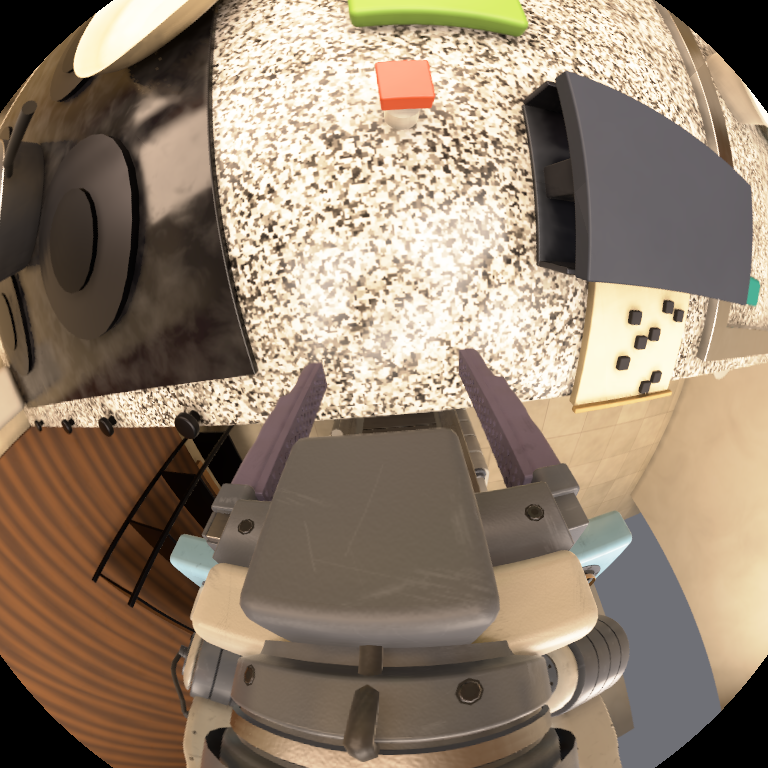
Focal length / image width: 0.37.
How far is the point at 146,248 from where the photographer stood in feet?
0.65

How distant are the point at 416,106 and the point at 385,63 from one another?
38 millimetres

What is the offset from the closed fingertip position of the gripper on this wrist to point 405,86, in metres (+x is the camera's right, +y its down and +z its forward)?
(0.009, -0.170, -0.066)

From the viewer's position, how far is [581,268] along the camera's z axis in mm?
152

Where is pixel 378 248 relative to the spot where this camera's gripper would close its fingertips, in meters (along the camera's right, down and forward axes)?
(-0.009, -0.103, 0.049)

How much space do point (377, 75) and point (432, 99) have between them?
0.125 feet

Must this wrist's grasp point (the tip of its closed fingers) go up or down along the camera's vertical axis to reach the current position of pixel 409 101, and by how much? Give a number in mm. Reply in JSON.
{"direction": "up", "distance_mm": 165}

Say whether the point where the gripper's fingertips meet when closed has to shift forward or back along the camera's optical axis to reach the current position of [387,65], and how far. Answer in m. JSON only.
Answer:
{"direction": "back", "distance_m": 0.074}

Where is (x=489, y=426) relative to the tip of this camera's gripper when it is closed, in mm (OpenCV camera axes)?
(39, 27, -58)

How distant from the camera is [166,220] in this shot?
187mm

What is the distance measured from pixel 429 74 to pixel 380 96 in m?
0.04

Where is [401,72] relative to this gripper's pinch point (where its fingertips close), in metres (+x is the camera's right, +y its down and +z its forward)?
(0.006, -0.181, -0.072)

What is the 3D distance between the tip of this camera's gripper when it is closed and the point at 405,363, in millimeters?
103

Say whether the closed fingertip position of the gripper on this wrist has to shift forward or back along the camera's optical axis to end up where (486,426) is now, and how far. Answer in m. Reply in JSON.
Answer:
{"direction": "back", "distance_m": 0.054}

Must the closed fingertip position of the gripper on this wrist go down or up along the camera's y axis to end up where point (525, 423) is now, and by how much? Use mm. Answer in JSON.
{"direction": "down", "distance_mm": 24}

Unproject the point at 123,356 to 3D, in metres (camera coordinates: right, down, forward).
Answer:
(-0.341, -0.036, 0.258)

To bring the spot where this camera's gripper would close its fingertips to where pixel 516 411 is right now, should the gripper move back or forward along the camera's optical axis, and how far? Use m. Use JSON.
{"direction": "back", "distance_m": 0.067}

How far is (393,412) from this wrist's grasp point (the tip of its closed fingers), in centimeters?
13.5

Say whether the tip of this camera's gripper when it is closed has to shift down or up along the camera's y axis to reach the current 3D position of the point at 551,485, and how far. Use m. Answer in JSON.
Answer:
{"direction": "down", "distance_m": 0.038}

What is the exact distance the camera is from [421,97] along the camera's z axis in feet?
0.35
